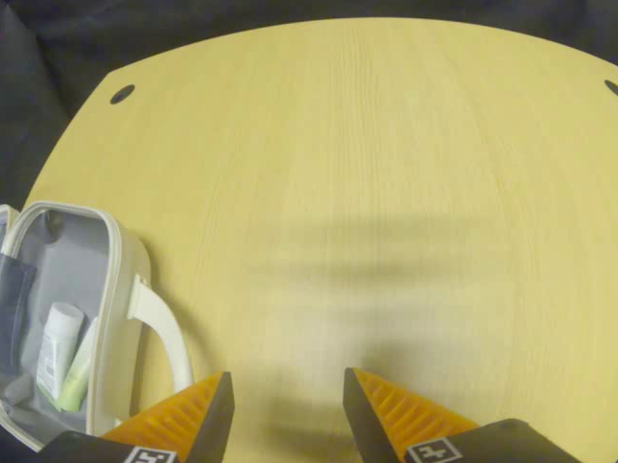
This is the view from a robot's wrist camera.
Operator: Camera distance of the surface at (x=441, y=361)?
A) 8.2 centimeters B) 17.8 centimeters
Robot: B
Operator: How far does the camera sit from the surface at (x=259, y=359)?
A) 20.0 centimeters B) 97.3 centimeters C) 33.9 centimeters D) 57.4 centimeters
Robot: A
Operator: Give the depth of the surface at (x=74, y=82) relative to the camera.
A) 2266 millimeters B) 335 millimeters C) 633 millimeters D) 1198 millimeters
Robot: C
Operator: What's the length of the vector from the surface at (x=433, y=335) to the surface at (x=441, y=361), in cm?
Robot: 2.3 centimeters.
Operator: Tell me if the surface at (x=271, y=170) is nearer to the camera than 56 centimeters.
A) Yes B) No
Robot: A
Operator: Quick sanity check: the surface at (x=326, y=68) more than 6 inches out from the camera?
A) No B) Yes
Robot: B
